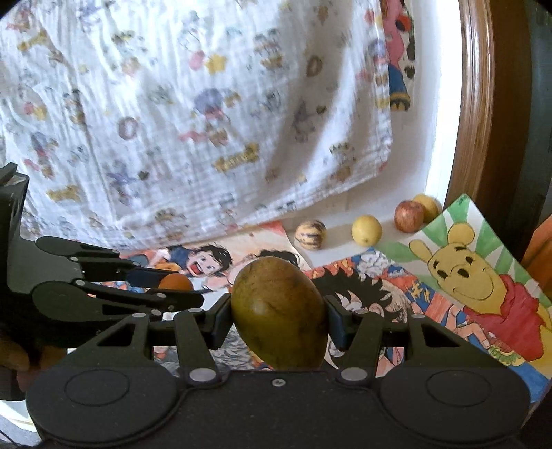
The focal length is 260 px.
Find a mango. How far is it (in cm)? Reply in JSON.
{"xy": [278, 309], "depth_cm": 11.2}
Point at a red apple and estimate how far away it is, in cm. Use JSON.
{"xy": [409, 212], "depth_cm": 46.6}
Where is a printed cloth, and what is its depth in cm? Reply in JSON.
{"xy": [156, 123], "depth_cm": 31.1}
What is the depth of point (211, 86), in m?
0.306
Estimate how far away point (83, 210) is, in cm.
34.6
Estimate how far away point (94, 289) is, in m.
0.133
